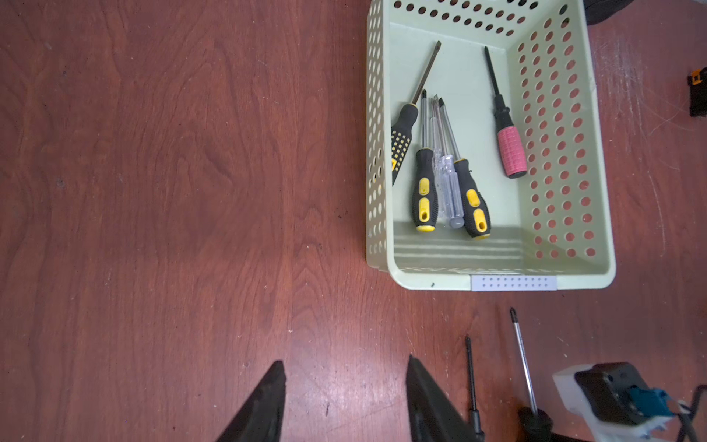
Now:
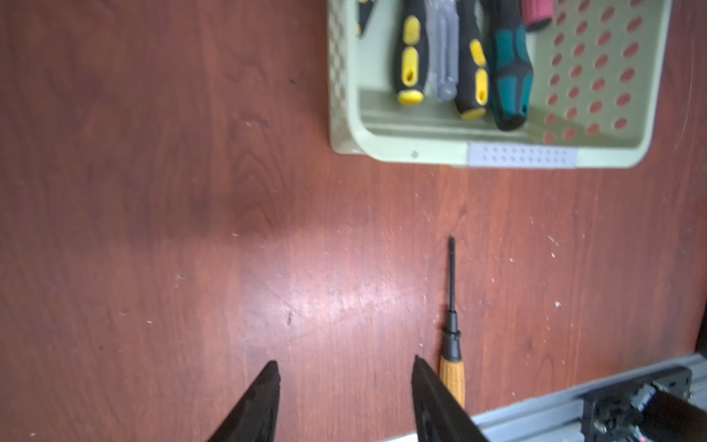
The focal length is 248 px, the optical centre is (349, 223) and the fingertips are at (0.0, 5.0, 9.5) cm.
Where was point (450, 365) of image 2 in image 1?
out of view
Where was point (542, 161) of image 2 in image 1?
[528, 286]
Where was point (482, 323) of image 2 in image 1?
[505, 424]
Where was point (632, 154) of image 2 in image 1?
[602, 278]
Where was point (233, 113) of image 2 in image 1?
[298, 239]
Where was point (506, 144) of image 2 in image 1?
[499, 275]
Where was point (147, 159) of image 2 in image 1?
[236, 272]
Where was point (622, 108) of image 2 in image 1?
[589, 240]
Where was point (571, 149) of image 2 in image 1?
[551, 277]
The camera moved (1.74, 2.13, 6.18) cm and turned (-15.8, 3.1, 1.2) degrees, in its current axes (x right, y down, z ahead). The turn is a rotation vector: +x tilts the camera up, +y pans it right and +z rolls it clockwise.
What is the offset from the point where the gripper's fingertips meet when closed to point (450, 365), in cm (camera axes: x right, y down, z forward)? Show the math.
Match in image 1: out of view, so can't triangulate
Depth ≈ 22.9 cm
Right of the camera ≈ 9.3 cm
Down from the camera ≈ 12.3 cm
Offset = (right, down, depth) − fingertips = (9.3, 12.3, 22.9) − (0.0, 5.0, 9.5) = (9.3, 7.3, 13.4) cm
Between the fingers? no
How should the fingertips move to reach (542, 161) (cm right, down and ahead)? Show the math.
Match in image 1: (528, 286)
Lens distortion: small, but non-square pixels can throw off triangulation
Depth ≈ 14.2 cm
Right of the camera ≈ 11.1 cm
Down from the camera ≈ -3.3 cm
Offset = (right, down, depth) − fingertips = (11.1, -3.3, 14.2) − (0.0, 5.0, 9.5) = (11.1, -8.3, 4.7) cm
Between the fingers? no
